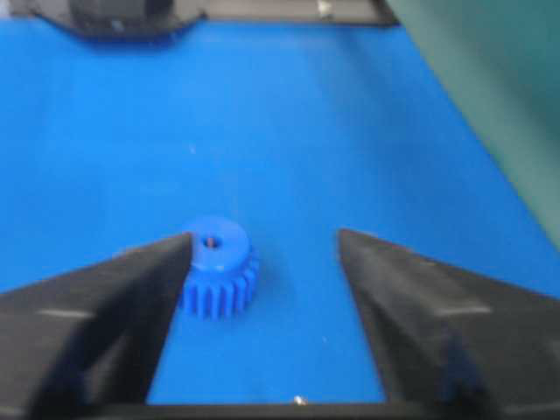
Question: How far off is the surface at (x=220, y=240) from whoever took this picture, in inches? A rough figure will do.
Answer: 15 in

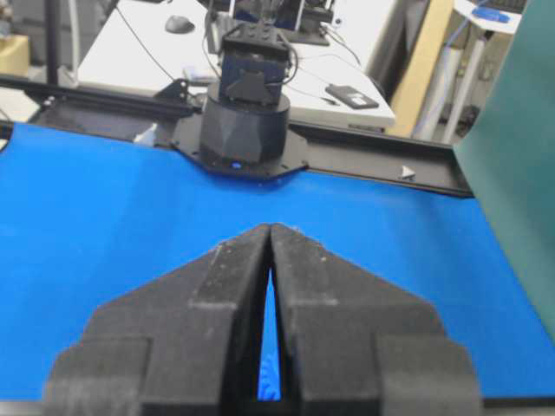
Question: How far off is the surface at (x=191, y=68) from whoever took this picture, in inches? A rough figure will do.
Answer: 43 in

